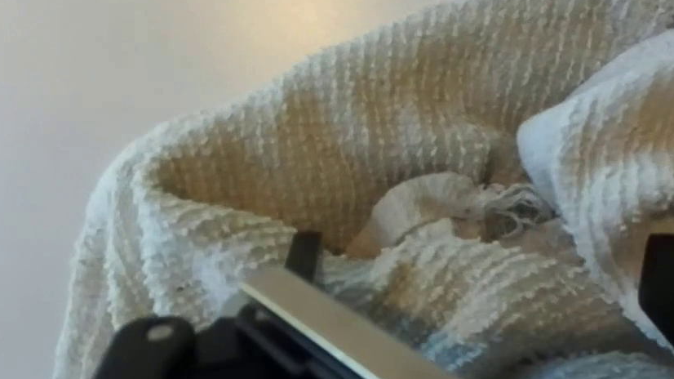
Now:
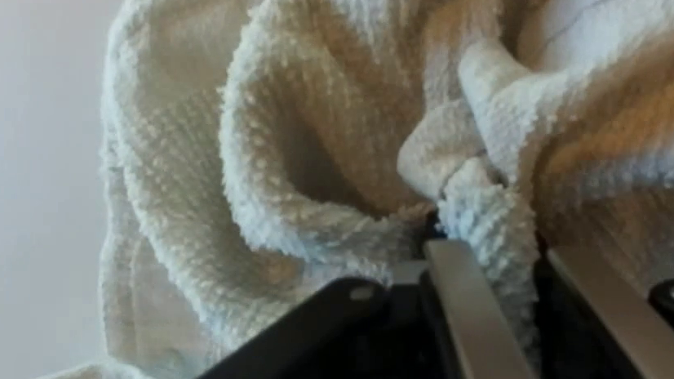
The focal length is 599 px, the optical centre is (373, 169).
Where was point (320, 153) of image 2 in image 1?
out of view
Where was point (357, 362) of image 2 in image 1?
on the gripper
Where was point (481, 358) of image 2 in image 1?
on the gripper
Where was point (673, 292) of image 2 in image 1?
on the gripper
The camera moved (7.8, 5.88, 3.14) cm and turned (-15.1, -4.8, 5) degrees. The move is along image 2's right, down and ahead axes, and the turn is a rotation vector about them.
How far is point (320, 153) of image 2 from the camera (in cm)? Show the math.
Match in image 1: out of view, so can't triangulate
Estimated depth ~ 14.3 cm
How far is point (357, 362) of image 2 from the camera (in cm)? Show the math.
Match in image 1: it moves with the camera, so can't triangulate
Estimated depth ~ 10.7 cm
